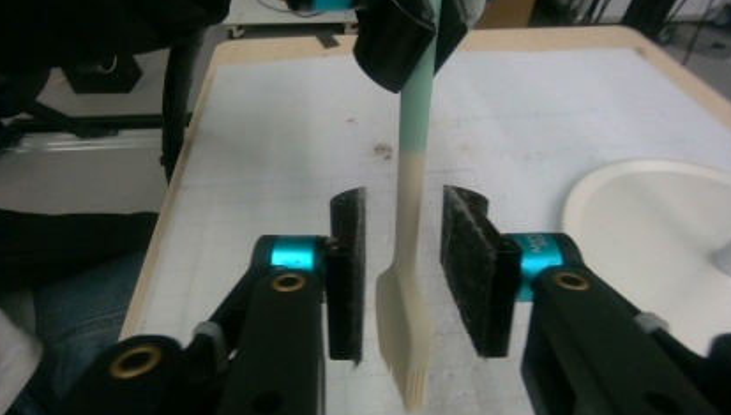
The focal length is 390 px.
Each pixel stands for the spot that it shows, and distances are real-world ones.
The Euclidean distance from the spot at pixel column 228, row 345 to the spot at pixel column 138, row 329 measures 7.9 in.
The spot at pixel column 451, row 138 lies at roughly 13.8 in from the camera.
Relative to the camera, the spot at pixel column 124, row 258 sits at a depth of 13.1 in.
